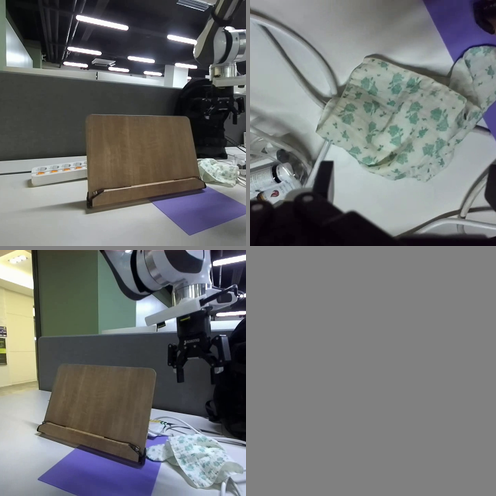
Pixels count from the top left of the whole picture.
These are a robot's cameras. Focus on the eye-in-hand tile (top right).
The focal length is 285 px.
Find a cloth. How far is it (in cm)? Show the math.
Pixel: (396, 120)
Edge pixels: (365, 57), (467, 134)
Span in the image = √((467 − 365)² + (134 − 57)²) = 128 px
Physical span ≈ 15.9 cm
Depth = focal length × physical span / span in the image = 285 × 15.9 / 128 = 35.4 cm
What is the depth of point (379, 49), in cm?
35.3
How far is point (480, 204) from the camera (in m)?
0.415
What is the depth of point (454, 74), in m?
0.344
